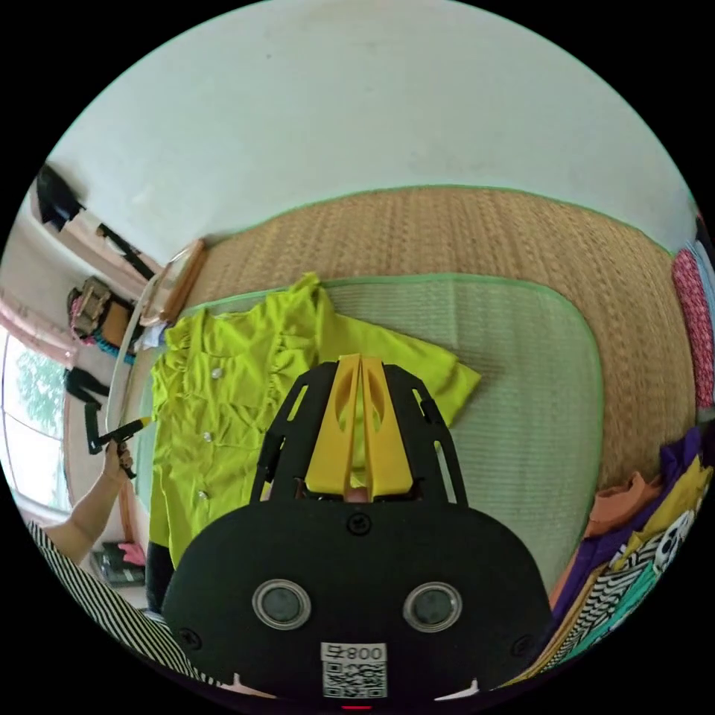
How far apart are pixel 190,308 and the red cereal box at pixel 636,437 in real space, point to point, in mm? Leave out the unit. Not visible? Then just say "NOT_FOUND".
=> NOT_FOUND
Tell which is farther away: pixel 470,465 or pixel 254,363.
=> pixel 254,363
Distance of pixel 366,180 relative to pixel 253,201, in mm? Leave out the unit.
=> 380
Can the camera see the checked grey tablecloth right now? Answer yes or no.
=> No
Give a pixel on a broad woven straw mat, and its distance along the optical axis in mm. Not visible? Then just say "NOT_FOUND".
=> 477,231, 320 mm
